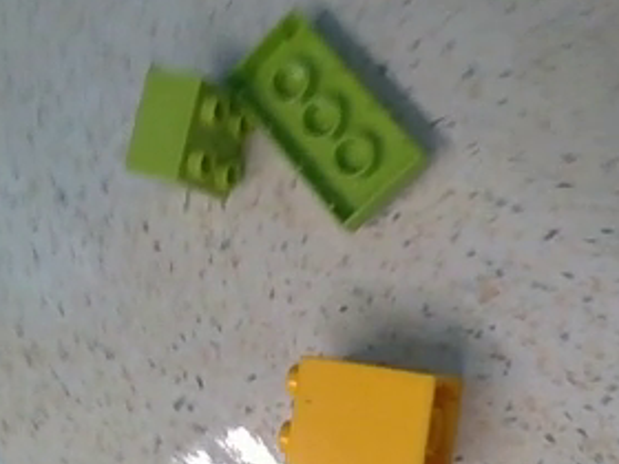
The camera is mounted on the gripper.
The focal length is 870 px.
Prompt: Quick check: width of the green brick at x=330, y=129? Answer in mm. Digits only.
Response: 30

